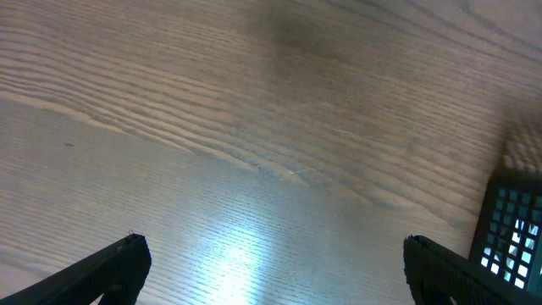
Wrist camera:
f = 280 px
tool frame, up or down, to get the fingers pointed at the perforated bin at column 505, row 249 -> In the gripper's frame, the vertical direction toward the perforated bin at column 505, row 249 is down.
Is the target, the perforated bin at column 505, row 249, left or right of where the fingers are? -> With respect to the fingers, the perforated bin at column 505, row 249 is located on the right.
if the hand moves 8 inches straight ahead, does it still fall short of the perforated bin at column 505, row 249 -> no
